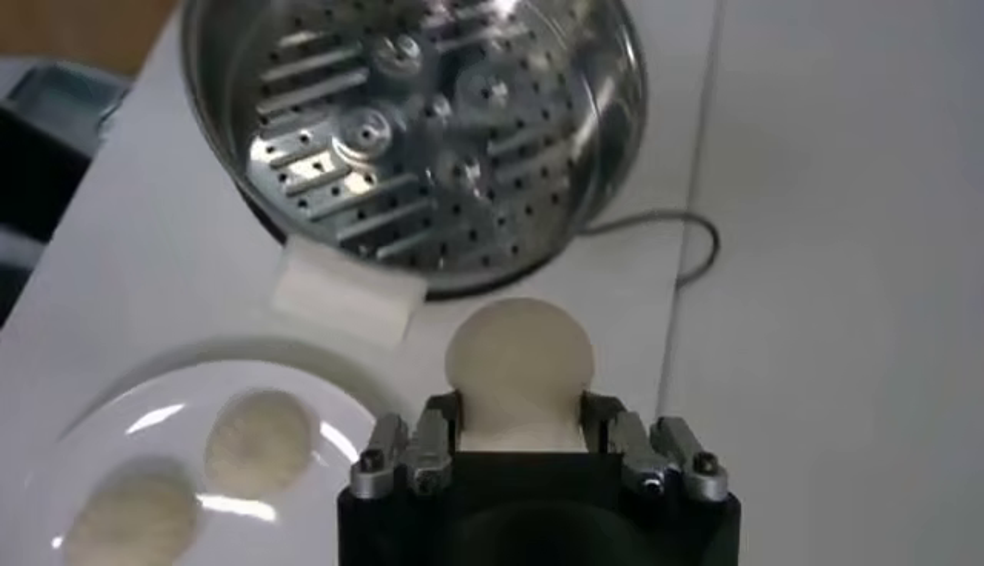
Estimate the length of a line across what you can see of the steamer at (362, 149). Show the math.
Real size ≈ 26.2 cm
Edge pixels: (211, 149), (638, 149)
Size in the image = 638 - 211 = 427 px
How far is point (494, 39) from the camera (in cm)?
41.8
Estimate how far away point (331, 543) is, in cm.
43.8
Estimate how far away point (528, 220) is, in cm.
38.9
